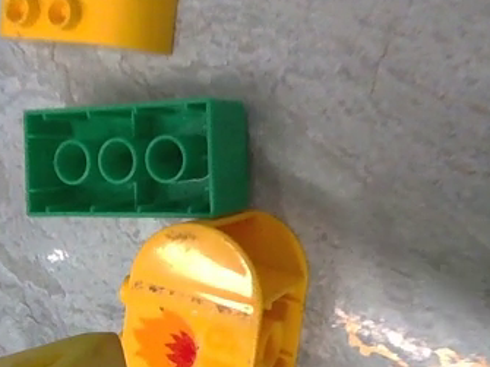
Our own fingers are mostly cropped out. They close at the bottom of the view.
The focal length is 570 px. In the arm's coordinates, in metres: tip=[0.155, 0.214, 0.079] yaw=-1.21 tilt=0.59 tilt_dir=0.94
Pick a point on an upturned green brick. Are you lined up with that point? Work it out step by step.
Upturned green brick: pixel (136, 157)
Where the gripper would land: (419, 281)
Gap right in the image: about -0.072 m
Gap up in the image: about 0.035 m
Image right, in the arm's axes = (cos(yaw), sin(yaw)) = (cos(-1.21), sin(-1.21)) = (0.353, -0.936)
Image up, in the arm's axes = (-sin(yaw), cos(yaw)) = (0.936, 0.353)
Move = gap right * image right + gap up * image up = -0.072 * (0.353, -0.936) + 0.035 * (0.936, 0.353) = (0.007, 0.080) m
New position = tip + move = (0.155, 0.214) + (0.007, 0.080) = (0.162, 0.294) m
Distance to move = sqrt(0.007^2 + 0.080^2) = 0.080 m
Lined up (within 0.02 m)? 0.080 >= 0.02, so no
